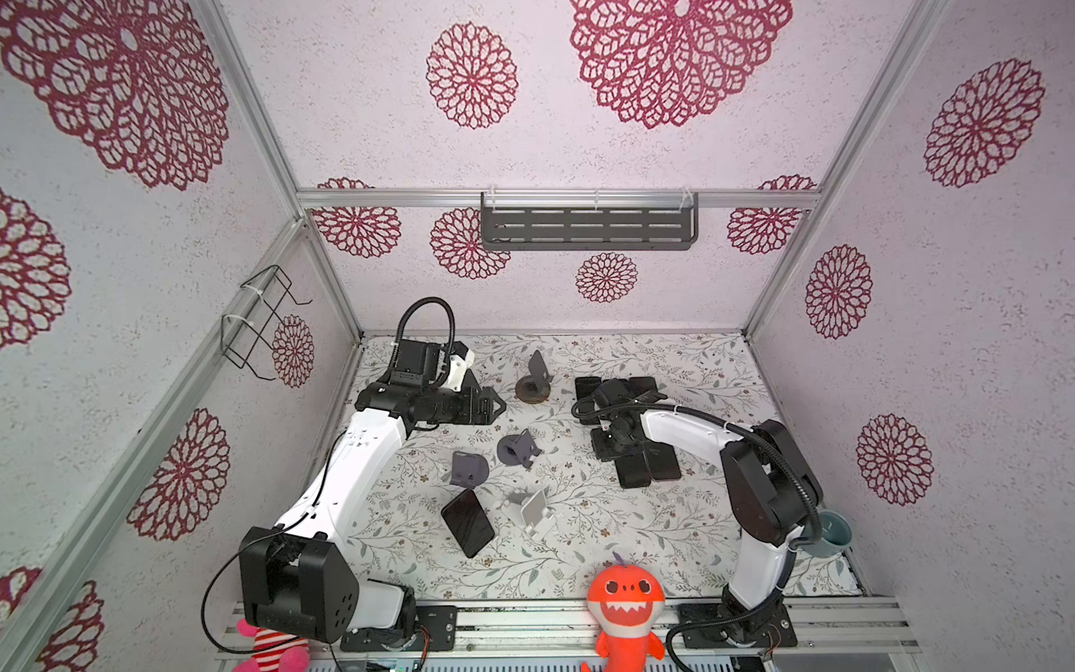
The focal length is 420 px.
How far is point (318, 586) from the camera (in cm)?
40.4
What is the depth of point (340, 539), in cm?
44.1
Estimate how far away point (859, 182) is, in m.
0.882
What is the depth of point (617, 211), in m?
0.997
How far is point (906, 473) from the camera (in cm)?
76.9
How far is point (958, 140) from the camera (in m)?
0.669
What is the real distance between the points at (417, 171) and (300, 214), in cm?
29.2
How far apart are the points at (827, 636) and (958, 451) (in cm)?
39.0
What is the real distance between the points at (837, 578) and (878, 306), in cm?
54.2
